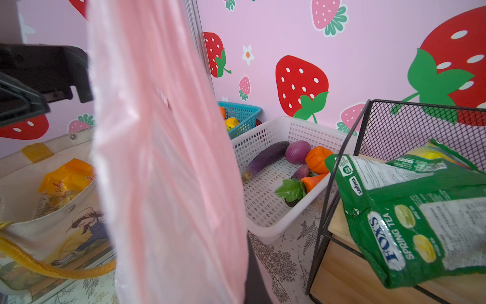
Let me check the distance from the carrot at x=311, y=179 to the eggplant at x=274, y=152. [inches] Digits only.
6.4
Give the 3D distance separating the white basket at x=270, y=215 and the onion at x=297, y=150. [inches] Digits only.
7.4
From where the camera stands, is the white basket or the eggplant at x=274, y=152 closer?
white basket
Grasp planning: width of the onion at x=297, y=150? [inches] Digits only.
2.2
